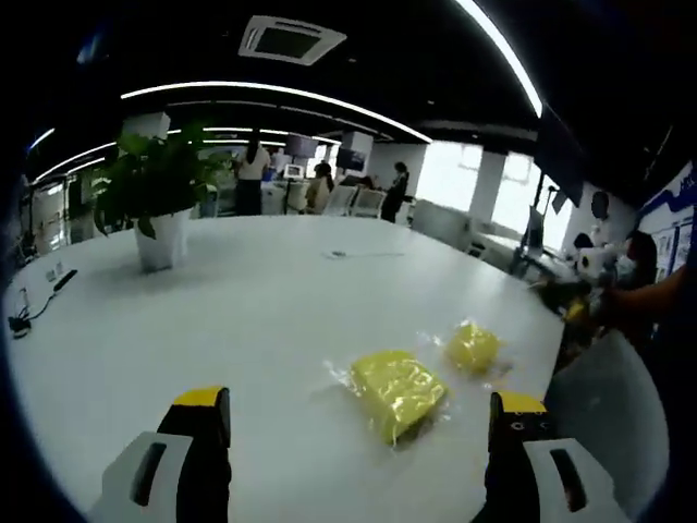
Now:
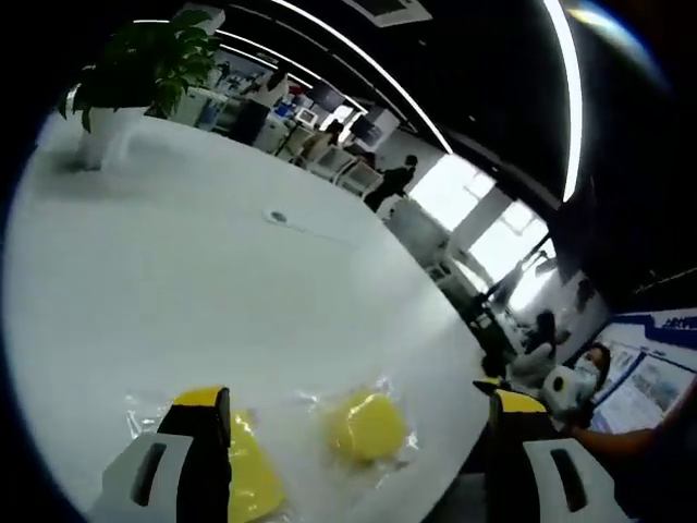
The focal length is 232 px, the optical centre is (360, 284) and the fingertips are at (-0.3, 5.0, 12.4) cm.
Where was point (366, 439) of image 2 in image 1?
[480, 354]
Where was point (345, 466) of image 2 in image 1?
[466, 376]
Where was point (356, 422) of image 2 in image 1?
[471, 343]
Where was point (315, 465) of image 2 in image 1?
[452, 380]
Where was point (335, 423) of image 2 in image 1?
[452, 351]
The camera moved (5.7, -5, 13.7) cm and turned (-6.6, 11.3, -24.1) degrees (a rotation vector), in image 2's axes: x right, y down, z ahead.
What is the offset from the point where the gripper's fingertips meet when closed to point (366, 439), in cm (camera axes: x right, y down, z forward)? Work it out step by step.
Match in image 1: (480, 354)
Lens distortion: too large to triangulate
Depth by eye ≈ 18.5 cm
Right of the camera ≈ 0.6 cm
Down from the camera ≈ 14.8 cm
Offset = (right, down, depth) - fingertips = (0.6, 14.8, 18.5) - (-0.3, 5.0, 12.4) = (0.9, 9.8, 6.1) cm
Would closing now pinch that exact spot? no
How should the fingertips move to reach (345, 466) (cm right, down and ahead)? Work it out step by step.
Match in image 1: (466, 376)
Lens distortion: too large to triangulate
Depth by eye ≈ 18.4 cm
Right of the camera ≈ -1.5 cm
Down from the camera ≈ 18.9 cm
Offset = (right, down, depth) - fingertips = (-1.5, 18.9, 18.4) - (-0.3, 5.0, 12.4) = (-1.2, 13.9, 6.0) cm
Would closing now pinch that exact spot? no
